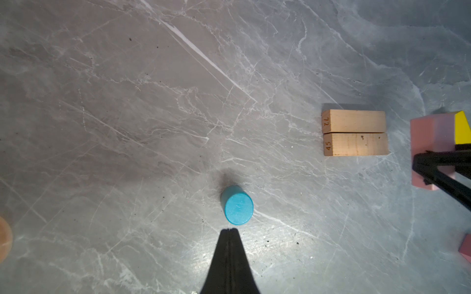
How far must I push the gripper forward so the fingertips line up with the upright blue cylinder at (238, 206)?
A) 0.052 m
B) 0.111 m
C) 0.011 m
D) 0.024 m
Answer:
A) 0.052 m
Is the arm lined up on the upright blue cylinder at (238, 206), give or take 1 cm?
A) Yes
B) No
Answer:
B) No
